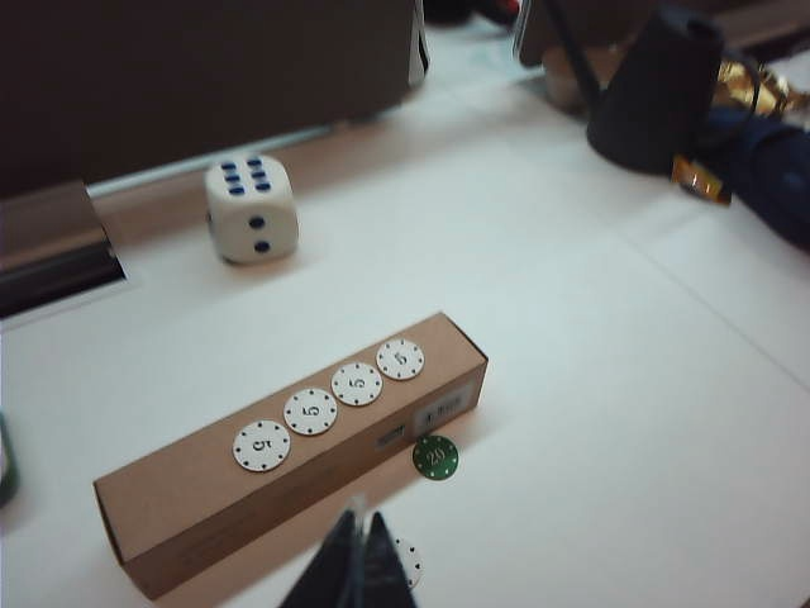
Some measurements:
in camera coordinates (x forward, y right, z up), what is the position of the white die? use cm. 56.0, -16.0, 9.3
